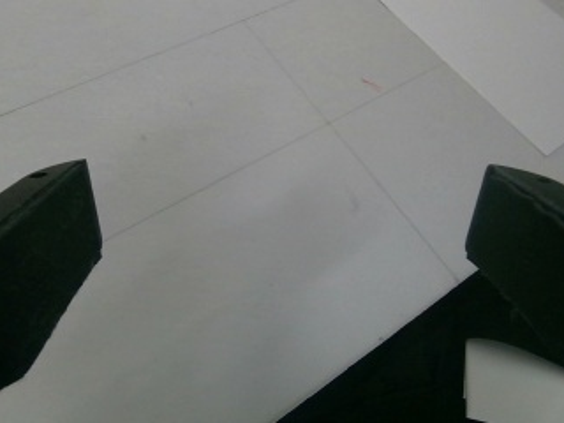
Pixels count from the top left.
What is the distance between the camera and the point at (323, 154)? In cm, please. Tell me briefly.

Maybe 21.0 centimetres.

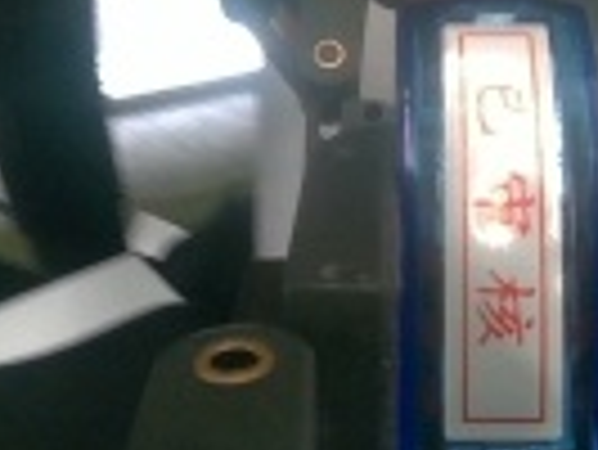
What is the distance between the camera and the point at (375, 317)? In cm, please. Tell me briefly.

Maybe 7.5 centimetres.

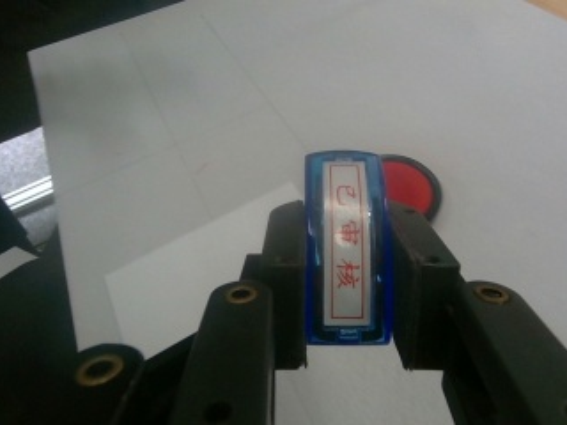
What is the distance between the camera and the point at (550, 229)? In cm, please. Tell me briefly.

Maybe 23.9 centimetres.

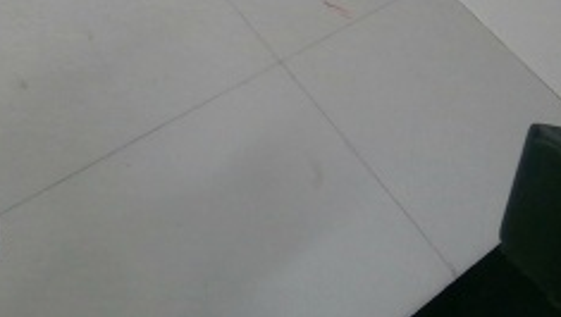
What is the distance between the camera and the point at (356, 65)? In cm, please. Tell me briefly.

Maybe 22.8 centimetres.

